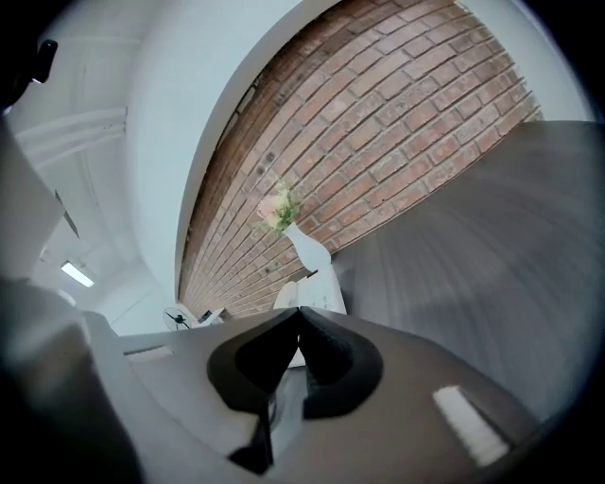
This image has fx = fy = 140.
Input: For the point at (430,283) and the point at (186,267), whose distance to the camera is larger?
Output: the point at (186,267)
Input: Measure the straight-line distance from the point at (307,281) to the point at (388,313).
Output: 224 millimeters
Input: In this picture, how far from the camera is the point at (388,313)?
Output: 210 millimeters
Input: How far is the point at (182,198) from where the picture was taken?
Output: 631 millimeters
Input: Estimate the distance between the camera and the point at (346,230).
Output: 552 millimeters
